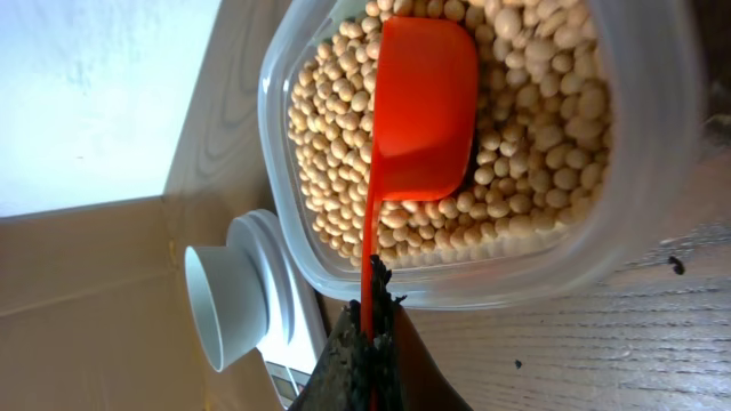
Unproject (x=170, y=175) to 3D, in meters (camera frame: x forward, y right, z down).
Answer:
(0.868, -0.449, -0.066)

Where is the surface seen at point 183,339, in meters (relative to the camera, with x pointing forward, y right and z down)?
(1.012, -0.491, 0.375)

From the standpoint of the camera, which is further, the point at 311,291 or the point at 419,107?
the point at 311,291

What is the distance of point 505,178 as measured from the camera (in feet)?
0.372

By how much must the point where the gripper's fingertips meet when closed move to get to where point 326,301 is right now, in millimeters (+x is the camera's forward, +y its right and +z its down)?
(227, -31, 51)

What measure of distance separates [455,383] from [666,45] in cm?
19.9

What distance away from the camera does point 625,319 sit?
0.135m

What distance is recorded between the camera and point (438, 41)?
107 millimetres

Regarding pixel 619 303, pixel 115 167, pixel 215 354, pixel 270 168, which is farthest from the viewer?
pixel 115 167

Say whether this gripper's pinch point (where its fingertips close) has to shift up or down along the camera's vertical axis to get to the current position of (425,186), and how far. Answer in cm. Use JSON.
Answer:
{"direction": "up", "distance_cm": 4.0}

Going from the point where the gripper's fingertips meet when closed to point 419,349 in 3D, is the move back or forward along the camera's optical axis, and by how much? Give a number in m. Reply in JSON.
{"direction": "back", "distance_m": 0.026}

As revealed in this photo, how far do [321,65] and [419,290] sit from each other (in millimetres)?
103

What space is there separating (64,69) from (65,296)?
2.313 ft

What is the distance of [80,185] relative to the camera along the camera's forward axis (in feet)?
2.698

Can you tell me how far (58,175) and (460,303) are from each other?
905mm

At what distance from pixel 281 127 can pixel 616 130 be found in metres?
0.148

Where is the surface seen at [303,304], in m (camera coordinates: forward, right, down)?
(0.317, -0.050, 0.086)

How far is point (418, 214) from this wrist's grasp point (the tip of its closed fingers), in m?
0.054

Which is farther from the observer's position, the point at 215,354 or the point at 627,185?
the point at 215,354

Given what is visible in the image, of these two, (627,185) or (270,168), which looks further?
(270,168)

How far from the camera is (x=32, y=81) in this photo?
45.6 cm

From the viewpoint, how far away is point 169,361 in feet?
3.220

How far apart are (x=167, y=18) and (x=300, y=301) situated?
1.150 feet

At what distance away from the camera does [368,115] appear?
0.145m

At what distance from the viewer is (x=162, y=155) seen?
2.563 ft

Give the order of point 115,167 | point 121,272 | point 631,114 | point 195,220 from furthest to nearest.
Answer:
point 121,272
point 115,167
point 195,220
point 631,114

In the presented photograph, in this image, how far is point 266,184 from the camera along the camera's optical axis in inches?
15.37
